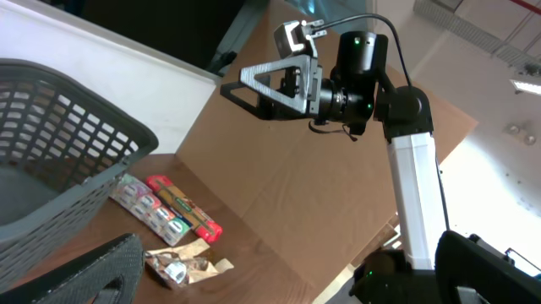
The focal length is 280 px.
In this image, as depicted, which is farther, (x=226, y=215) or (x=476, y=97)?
(x=476, y=97)

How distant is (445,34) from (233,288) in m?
2.396

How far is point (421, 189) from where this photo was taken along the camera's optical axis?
376 millimetres

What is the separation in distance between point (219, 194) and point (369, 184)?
0.590 m

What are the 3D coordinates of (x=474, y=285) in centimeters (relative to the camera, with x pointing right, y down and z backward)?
(5.5, 3.6, -7.4)

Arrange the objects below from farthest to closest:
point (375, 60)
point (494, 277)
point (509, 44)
point (509, 44) → point (375, 60) → point (494, 277)

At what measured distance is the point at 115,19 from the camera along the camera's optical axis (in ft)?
2.364

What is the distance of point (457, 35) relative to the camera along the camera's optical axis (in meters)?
2.093

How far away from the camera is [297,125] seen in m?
1.008

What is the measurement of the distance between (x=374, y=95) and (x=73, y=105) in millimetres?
607

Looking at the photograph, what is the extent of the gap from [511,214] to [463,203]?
0.312 meters

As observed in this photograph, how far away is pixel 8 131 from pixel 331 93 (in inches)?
26.05

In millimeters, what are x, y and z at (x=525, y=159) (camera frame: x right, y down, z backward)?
(1864, 51, -2003)

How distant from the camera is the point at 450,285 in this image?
0.085 metres

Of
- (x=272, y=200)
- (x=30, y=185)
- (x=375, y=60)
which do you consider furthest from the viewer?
(x=272, y=200)

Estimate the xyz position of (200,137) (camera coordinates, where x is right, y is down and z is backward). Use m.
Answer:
(-0.303, -0.064, -1.160)

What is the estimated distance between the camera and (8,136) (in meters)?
0.570

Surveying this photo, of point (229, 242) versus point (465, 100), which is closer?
point (229, 242)

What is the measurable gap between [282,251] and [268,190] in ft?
0.776

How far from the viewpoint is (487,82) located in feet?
6.745

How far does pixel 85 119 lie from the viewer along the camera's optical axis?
59.4cm

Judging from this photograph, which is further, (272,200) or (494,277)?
(272,200)

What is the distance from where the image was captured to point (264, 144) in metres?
1.056
